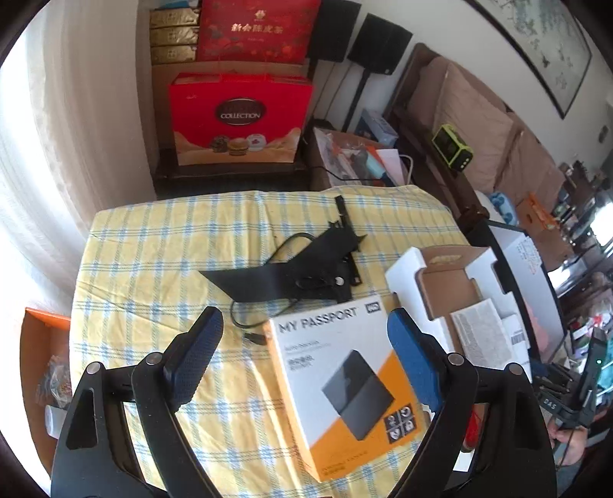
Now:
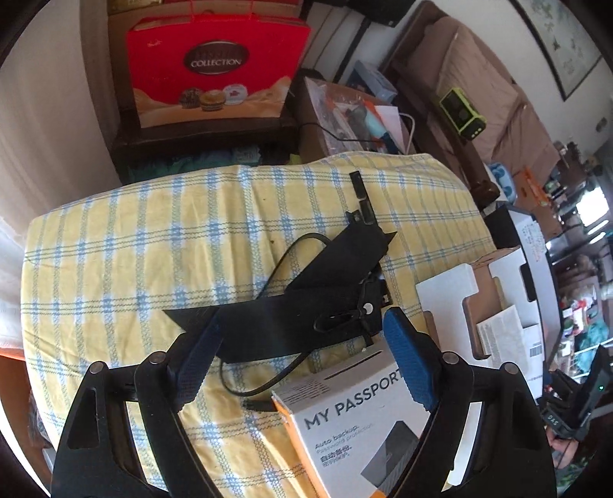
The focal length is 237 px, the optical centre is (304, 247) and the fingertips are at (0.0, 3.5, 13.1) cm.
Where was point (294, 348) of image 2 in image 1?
[282, 294]
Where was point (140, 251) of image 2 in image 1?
[187, 236]
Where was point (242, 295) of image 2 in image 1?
[252, 265]
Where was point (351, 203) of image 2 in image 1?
[333, 217]
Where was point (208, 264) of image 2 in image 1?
[232, 246]
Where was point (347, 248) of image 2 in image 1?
[326, 242]
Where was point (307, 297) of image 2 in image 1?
[293, 265]
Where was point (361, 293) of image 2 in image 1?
[334, 269]
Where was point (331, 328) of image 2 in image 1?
[308, 286]
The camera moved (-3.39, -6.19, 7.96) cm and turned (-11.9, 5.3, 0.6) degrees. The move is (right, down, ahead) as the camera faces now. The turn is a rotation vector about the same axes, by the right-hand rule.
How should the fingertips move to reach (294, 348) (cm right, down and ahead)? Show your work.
Match in image 1: (282, 294)
Lens distortion: small
Without the rotation = (282, 294) rotated by (11.9, -5.3, -0.6) degrees = (260, 245)
Shift in y = 245 - 348 = -103 px
Pixels from centre = 245 - 247 = -2 px
Depth = (focal length * move down - pixels from centre * move ahead) / shift = (237 * (-6.19) - (-2) * 7.96) / (-103) = (-1467.03 - (-15.92)) / (-103) = -1451.11 / (-103) = 14.1 cm
Right of the camera ~ -0.6 cm
Down from the camera ~ 6.5 cm
From the fingertips = (right, down, depth) - fingertips = (-0.6, 6.5, 14.1) - (0.0, 3.5, 13.1) = (-0.6, 3.0, 1.0) cm
If I closed now, would that point be between the fingertips? no
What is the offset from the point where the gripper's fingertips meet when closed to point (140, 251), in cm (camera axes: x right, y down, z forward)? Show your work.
Match in image 1: (187, 236)
Lens distortion: large, but it has little effect on this depth
Without the rotation = (187, 236) rotated by (11.9, -5.3, -0.6) degrees = (153, 185)
Shift in y = 185 - 251 = -66 px
Pixels from centre = 185 - 247 = -62 px
Depth = (focal length * move down - pixels from centre * move ahead) / shift = (237 * (-6.19) - (-62) * 7.96) / (-66) = (-1467.03 - (-493.52)) / (-66) = -973.51 / (-66) = 14.8 cm
Right of the camera ~ -12.4 cm
Down from the camera ~ 0.4 cm
From the fingertips = (right, down, depth) - fingertips = (-12.4, 0.4, 14.8) - (0.0, 3.5, 13.1) = (-12.4, -3.1, 1.7) cm
If I closed now, would that point be between the fingertips? no
